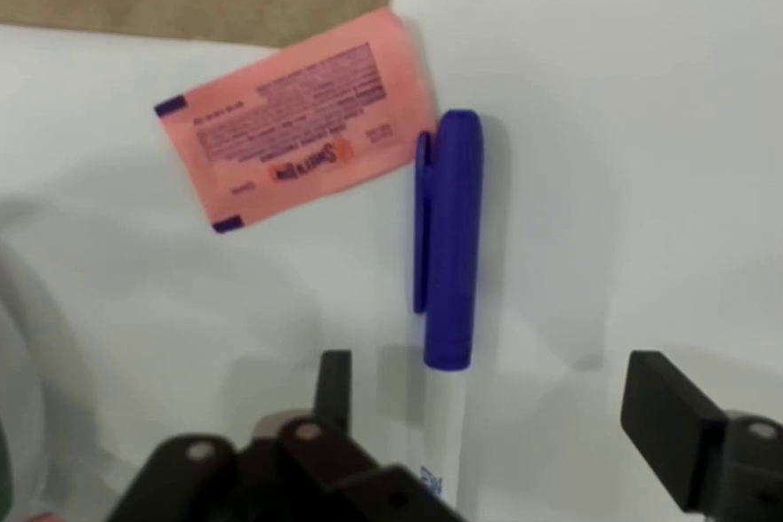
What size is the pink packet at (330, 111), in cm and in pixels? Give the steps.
Actual span ~ 6.1 cm
Edges: (188, 172), (421, 74)
Span in the image = sqrt((421 - 188)**2 + (172 - 74)**2) = 253 px
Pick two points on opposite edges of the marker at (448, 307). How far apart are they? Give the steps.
Actual span ~ 1.6 cm
Edges: (413, 306), (473, 308)
Span in the image = sqrt((473 - 413)**2 + (308 - 306)**2) = 60 px
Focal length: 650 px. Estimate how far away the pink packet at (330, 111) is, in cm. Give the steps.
Distance from the camera = focal length * actual span / span in the image = 650 * 6.1 / 253 = 15.7 cm
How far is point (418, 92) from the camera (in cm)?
15.5
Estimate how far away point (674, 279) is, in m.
0.173
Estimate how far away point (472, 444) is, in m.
0.188
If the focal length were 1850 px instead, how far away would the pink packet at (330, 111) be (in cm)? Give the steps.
Distance from the camera = focal length * actual span / span in the image = 1850 * 6.1 / 253 = 44.6 cm
